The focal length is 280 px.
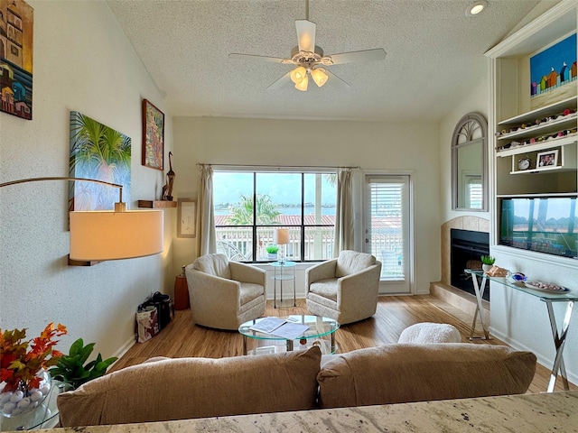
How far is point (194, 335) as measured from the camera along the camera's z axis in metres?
3.23

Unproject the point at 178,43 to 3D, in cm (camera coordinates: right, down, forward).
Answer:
(-119, -185, 299)

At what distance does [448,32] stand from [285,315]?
3804 mm

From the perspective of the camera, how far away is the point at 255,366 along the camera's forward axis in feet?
3.40

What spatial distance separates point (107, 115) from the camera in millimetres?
2562

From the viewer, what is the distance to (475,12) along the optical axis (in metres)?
2.65

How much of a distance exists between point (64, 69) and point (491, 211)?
13.6 feet

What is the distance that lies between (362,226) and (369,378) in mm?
3776

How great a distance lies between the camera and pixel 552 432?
72 centimetres

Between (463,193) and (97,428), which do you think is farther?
(463,193)

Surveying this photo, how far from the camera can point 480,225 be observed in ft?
12.5

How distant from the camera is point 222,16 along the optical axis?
267 centimetres

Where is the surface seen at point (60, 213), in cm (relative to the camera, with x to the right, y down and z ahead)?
(-161, -2, 198)

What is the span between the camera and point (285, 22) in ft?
8.98

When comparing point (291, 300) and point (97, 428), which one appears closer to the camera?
point (97, 428)

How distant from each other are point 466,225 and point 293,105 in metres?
3.11

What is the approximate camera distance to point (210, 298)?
10.7 feet

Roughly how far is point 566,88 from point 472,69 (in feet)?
3.91

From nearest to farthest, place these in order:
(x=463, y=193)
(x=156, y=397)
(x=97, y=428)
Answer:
(x=97, y=428), (x=156, y=397), (x=463, y=193)

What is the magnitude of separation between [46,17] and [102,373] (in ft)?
7.16

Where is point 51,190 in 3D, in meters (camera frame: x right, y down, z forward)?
(-1.60, -0.17, 1.88)

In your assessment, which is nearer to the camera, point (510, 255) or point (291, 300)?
point (510, 255)

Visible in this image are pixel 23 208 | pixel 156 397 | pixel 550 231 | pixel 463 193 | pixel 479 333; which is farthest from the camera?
pixel 463 193
